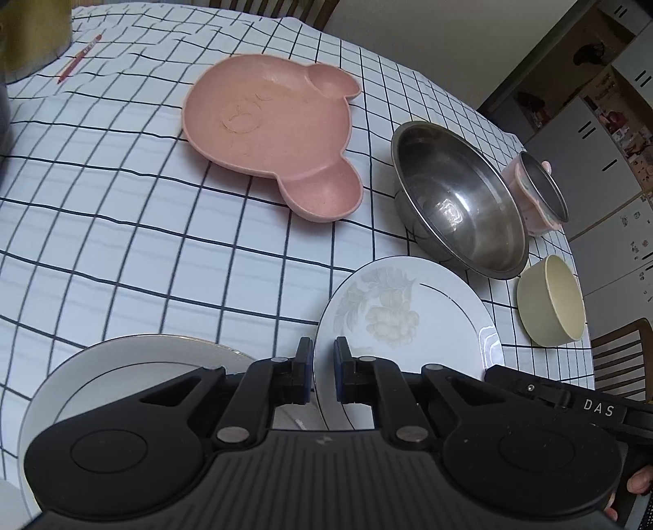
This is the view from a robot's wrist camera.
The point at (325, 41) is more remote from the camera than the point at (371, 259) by 15 cm.
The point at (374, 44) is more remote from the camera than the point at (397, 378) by 82 cm.
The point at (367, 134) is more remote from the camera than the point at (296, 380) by 22 cm.
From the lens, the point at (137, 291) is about 17 cm away.
